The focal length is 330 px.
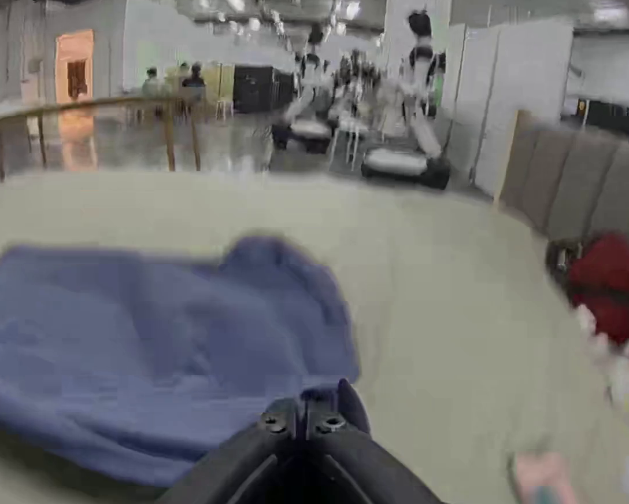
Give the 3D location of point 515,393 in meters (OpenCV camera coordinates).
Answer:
(0.248, 0.170, 0.328)

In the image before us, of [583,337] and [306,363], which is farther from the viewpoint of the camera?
[583,337]

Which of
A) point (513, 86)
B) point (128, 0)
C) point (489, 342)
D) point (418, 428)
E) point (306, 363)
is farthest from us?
point (128, 0)

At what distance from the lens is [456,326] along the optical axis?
443mm

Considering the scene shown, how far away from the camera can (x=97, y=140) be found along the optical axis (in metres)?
4.654

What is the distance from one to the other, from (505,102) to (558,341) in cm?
292.6

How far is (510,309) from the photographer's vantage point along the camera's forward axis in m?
0.492

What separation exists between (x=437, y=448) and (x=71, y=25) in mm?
8758

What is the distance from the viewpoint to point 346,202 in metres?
0.912

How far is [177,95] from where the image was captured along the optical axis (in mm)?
1673

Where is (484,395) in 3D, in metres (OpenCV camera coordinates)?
(0.200, 0.165, 0.327)

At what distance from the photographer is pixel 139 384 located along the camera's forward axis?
280mm

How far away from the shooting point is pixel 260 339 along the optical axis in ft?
1.162

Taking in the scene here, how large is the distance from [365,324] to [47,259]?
53.4cm

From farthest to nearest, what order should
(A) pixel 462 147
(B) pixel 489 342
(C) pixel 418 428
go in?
(A) pixel 462 147 > (B) pixel 489 342 > (C) pixel 418 428

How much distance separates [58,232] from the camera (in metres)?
0.589

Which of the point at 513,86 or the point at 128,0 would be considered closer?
the point at 513,86

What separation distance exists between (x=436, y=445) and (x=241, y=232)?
52.9 centimetres

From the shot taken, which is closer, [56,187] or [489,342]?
[489,342]

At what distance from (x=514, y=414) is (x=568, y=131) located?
0.801 m

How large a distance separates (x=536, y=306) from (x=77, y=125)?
817.3cm

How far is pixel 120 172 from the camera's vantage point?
41.62 inches

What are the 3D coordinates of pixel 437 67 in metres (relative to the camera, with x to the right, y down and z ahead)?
(0.915, -1.363, 2.089)
